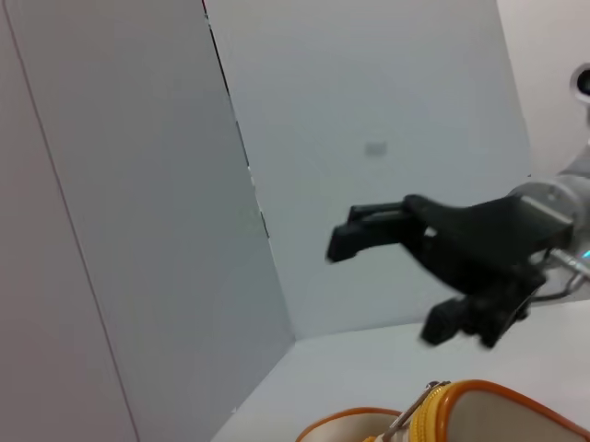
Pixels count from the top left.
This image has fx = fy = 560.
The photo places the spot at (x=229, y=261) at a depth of 764 millimetres.
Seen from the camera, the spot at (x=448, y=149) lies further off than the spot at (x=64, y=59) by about 225 millimetres.
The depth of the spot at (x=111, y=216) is 566 millimetres.
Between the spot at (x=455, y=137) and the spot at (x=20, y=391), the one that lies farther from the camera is the spot at (x=455, y=137).
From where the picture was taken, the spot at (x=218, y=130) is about 820 millimetres away.
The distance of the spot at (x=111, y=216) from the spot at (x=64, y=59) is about 161 millimetres.
